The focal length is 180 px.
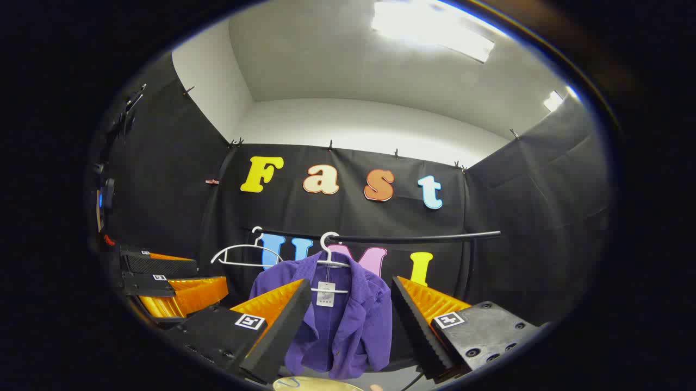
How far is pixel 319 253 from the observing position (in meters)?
0.425

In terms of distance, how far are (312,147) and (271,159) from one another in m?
0.327

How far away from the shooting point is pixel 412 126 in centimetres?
205.9

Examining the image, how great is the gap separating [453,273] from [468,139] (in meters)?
2.420

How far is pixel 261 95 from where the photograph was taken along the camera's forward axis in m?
1.933

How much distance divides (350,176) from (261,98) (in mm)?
2248

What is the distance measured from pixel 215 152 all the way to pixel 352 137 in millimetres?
1400

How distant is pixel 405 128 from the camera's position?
2.011m

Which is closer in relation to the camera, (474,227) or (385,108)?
(474,227)

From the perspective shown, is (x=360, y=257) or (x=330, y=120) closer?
(x=360, y=257)

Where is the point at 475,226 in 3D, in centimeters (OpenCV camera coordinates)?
(93.0, 21.9, 102.5)

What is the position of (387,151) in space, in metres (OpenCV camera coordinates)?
(0.309, -0.440, 1.315)

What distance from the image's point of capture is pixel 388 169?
3.974 ft

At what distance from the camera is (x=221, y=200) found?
37.44 inches

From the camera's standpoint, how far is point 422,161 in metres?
1.305

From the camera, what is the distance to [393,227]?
1.015 metres

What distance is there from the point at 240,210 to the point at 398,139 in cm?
181.0

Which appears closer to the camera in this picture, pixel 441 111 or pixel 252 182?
pixel 252 182

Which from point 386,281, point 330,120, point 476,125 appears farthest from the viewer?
point 476,125

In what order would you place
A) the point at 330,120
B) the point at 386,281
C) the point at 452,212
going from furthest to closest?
the point at 330,120 → the point at 452,212 → the point at 386,281

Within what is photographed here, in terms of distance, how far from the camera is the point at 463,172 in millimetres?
1328

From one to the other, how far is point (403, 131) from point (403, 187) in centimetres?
125.2

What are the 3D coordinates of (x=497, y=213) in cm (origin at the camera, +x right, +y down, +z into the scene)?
(105.2, 10.7, 90.2)
